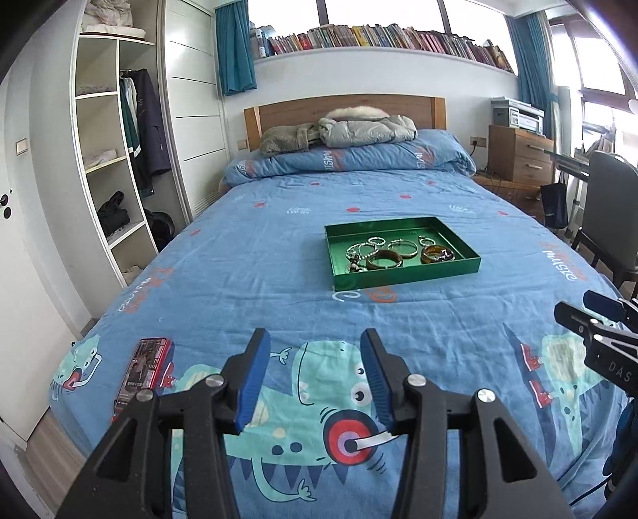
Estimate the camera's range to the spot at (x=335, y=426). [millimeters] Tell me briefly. Looks like 238 millimetres.
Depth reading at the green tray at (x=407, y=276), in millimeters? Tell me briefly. Close to 410 millimetres.
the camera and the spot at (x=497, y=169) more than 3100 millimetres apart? No
